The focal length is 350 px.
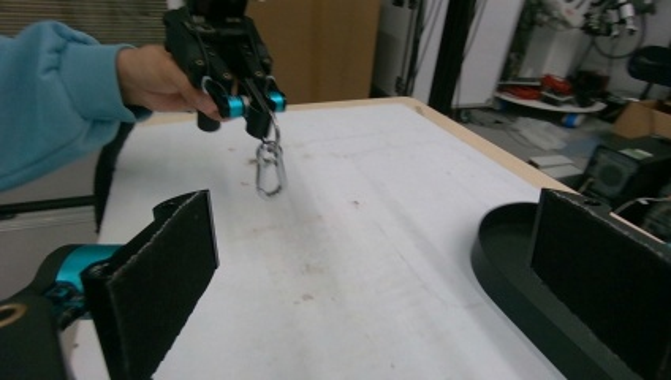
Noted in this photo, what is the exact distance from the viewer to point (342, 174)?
0.449 m

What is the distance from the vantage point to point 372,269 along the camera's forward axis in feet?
1.019

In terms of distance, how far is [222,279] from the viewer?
292mm

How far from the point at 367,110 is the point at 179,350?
531 mm

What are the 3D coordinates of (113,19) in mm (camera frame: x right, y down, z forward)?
(-981, -750, 1508)

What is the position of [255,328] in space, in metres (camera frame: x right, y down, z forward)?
(-0.059, 0.103, 0.254)

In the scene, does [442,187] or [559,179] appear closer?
[442,187]

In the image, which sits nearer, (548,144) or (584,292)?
(584,292)

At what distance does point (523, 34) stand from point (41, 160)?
10.618 ft

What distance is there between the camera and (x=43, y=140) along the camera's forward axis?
0.306 m

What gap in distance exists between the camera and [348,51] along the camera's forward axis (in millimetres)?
1971

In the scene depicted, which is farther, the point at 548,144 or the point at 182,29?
the point at 548,144

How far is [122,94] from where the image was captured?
320 mm

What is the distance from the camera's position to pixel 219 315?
10.27 inches

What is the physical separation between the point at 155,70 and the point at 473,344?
1.106 ft

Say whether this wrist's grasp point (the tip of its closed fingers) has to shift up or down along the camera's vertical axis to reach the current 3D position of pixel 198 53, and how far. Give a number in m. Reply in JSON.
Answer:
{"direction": "up", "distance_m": 0.107}

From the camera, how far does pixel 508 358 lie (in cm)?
24.4

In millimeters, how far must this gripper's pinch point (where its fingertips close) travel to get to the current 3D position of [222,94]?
175

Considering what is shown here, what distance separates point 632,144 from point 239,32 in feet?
5.469

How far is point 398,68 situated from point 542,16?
3.861 ft

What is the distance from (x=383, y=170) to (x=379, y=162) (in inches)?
0.93

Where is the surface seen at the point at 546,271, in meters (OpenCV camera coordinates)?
(0.055, 0.021, 0.089)

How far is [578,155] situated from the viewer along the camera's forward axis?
2155mm

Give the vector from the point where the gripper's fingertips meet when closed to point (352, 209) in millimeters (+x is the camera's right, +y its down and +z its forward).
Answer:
(10, 16, 275)

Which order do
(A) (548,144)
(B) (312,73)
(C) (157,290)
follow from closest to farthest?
1. (C) (157,290)
2. (B) (312,73)
3. (A) (548,144)

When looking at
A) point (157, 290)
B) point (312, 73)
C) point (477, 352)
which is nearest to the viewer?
point (157, 290)

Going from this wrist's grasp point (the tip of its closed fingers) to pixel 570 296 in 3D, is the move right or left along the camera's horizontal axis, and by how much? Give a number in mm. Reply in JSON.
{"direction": "right", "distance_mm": 47}
